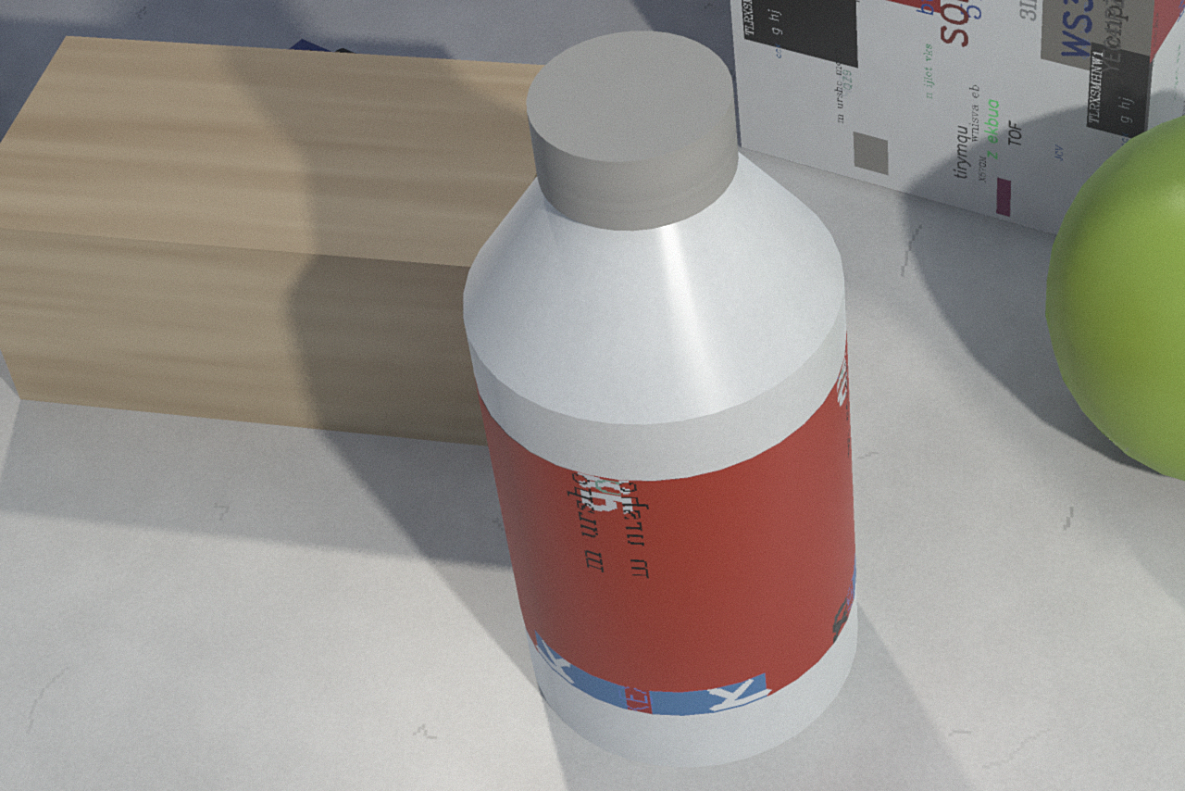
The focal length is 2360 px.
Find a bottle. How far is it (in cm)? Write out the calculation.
Position in the image: (667, 414)
Endpoints: (486, 432), (847, 365)
Size in pixels = sqrt((847 - 486)**2 + (432 - 365)**2) = 367 px
True size ~ 5.7 cm
Distance = focal length * true size / size in pixels = 2360 * 5.7 / 367 = 36.7 cm
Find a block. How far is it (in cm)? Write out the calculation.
Position in the image: (256, 232)
Endpoints: (248, 421), (276, 49)
Size in pixels = sqrt((276 - 248)**2 + (421 - 49)**2) = 373 px
True size ~ 7.6 cm
Distance = focal length * true size / size in pixels = 2360 * 7.6 / 373 = 48.1 cm
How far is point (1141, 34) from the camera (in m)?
0.446
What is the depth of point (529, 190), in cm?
36.0
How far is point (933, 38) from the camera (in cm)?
47.2
